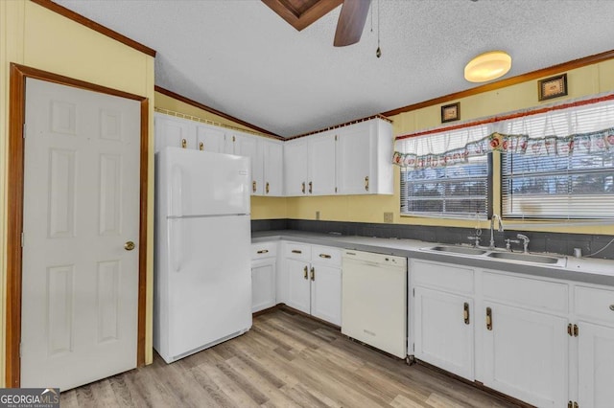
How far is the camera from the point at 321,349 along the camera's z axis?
2549 mm

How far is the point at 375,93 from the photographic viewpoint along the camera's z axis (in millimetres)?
2746

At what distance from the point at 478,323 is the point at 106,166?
2952 mm

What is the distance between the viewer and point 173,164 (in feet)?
7.55

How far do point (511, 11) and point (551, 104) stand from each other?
0.88 meters

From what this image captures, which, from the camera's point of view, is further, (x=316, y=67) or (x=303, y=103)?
(x=303, y=103)

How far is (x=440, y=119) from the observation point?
276 cm

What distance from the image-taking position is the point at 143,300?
91.3 inches

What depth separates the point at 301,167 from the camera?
364 cm

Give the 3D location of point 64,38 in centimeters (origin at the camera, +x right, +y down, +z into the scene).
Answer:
(-175, -119, 203)

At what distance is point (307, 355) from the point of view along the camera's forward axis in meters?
2.44

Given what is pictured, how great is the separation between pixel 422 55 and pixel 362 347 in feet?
8.27

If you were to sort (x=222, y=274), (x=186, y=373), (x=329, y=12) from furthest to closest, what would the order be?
1. (x=222, y=274)
2. (x=186, y=373)
3. (x=329, y=12)

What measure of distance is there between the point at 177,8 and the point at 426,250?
257 centimetres

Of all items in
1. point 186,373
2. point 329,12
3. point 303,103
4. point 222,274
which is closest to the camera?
point 329,12

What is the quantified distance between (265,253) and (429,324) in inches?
72.7

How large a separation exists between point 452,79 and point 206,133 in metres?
2.45

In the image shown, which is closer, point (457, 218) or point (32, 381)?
point (32, 381)

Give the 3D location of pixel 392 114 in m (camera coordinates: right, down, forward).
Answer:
(0.93, -0.98, 3.07)

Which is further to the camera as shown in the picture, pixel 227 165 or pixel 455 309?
pixel 227 165

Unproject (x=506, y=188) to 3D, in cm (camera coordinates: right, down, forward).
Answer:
(170, -13, 240)

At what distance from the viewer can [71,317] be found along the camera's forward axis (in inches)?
78.8

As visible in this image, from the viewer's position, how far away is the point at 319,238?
9.89ft
